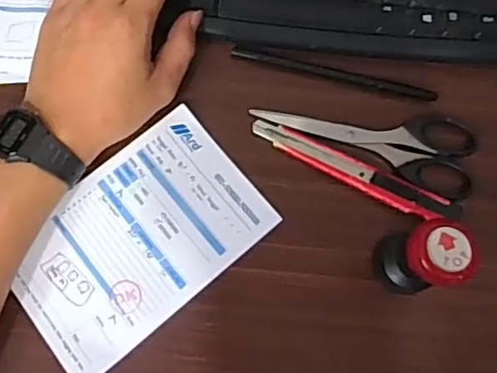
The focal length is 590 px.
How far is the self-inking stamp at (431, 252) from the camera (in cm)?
34.4
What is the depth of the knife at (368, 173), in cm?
39.7
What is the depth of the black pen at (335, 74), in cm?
42.8
